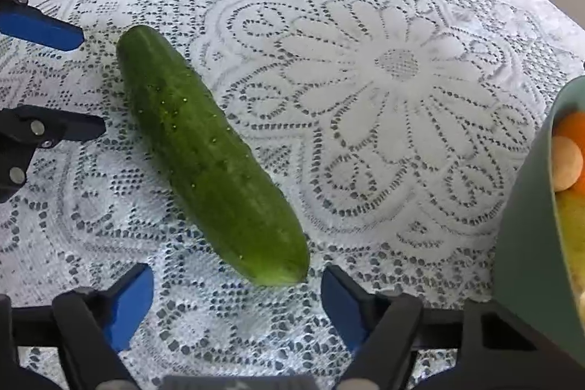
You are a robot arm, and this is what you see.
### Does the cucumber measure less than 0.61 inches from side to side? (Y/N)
N

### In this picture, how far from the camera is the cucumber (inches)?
6.6 inches

